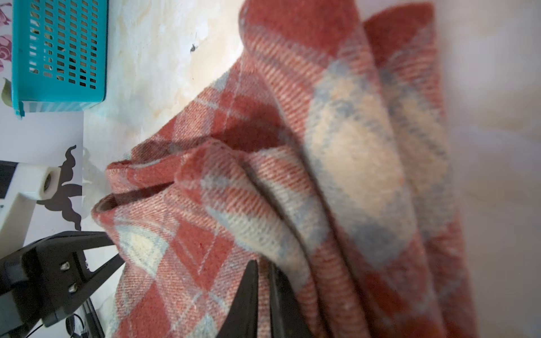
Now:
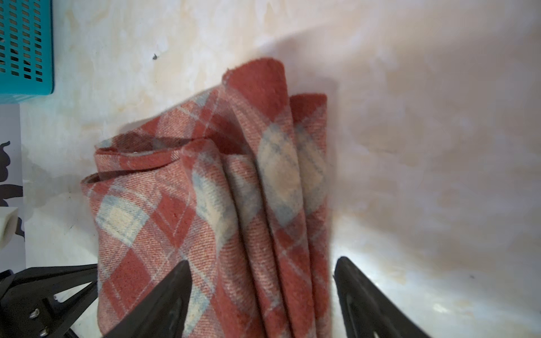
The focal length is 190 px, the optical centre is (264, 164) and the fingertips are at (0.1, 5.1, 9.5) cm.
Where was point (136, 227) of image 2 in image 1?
[157, 255]
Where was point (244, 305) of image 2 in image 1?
out of view
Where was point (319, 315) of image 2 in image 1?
out of view
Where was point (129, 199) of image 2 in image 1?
[142, 226]
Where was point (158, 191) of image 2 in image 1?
[173, 218]
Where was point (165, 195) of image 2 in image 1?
[183, 222]
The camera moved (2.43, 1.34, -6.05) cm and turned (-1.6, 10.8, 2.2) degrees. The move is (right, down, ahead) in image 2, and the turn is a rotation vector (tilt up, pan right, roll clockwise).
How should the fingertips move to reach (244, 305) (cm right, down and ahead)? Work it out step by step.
In image 1: out of view, so can't triangulate
Estimated depth ≈ 11.0 cm
Right of the camera ≈ -1.2 cm
Down from the camera ≈ 7.7 cm
From the fingertips = (right, down, depth) − fingertips = (-1.2, 7.7, 11.0) − (0.1, 5.1, 9.5) = (-1.3, 2.6, 1.5) cm
Between the fingers? no
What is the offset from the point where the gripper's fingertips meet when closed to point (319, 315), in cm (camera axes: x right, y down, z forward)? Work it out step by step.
In image 1: out of view, so can't triangulate
Estimated depth ≈ 12.3 cm
Right of the camera ≈ 3.6 cm
Down from the camera ≈ 9.2 cm
From the fingertips = (right, down, depth) − fingertips = (3.6, 9.2, 12.3) − (0.1, 5.1, 9.5) = (3.5, 4.1, 2.8) cm
Between the fingers? no
